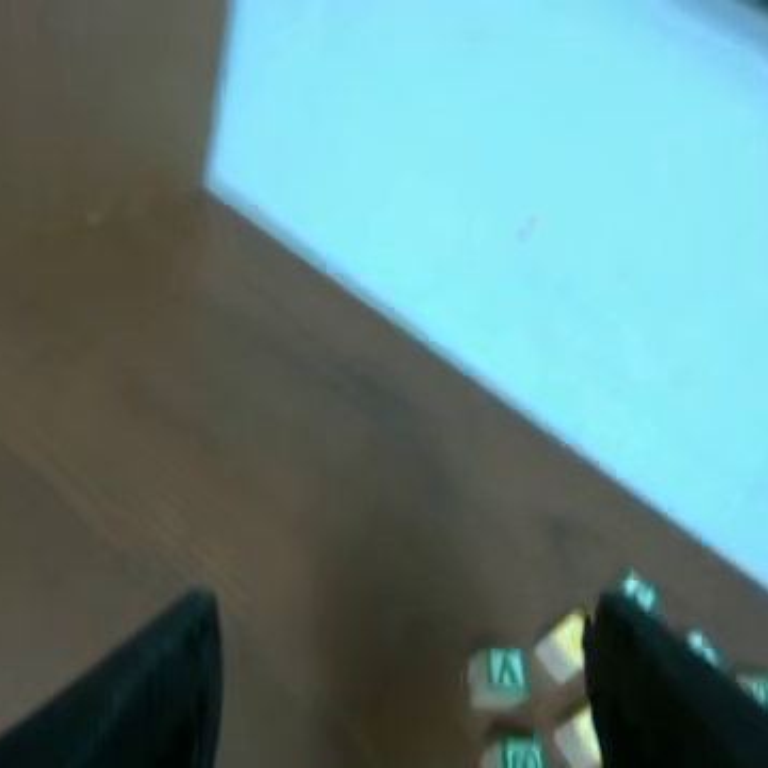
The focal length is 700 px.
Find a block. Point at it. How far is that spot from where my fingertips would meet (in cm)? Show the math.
Where the fingertips would meet: at (393, 630), depth: about 9.5 cm
Block: at (496, 673), depth: about 46.5 cm
Ahead = object depth - fingertip depth = 46.5 - 9.5 = 37.0 cm
Right of the fingertips: about 6.5 cm
Down from the fingertips: about 16.0 cm
Total distance = sqrt(ahead^2 + right^2 + down^2) = sqrt(37.0^2 + 6.5^2 + 16.0^2) = 40.8 cm
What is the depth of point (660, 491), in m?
0.652
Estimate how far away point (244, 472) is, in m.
0.540
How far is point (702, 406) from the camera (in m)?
0.585
